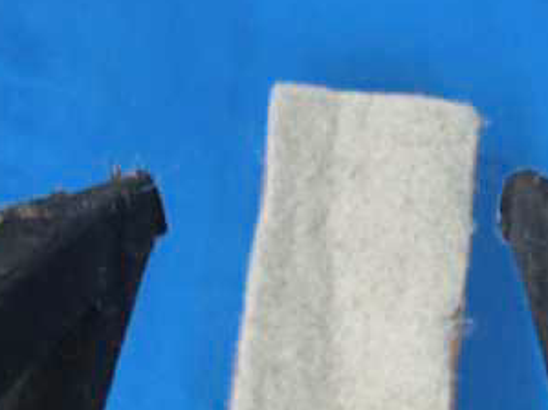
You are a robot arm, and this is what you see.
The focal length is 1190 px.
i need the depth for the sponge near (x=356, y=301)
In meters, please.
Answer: 0.298 m
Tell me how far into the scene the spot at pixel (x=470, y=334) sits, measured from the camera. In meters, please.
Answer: 0.320 m
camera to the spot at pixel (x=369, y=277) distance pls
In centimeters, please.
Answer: 30.0 cm
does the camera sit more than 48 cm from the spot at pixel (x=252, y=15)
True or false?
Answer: false
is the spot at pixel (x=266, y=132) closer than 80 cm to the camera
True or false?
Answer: true
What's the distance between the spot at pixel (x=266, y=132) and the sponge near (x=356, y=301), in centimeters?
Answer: 6.6 cm
